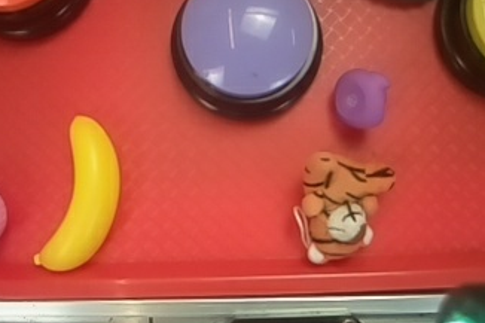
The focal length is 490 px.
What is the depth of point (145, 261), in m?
0.286
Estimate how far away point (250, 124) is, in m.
0.292
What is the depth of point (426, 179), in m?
0.293
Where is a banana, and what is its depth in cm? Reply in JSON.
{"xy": [84, 229], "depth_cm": 26.6}
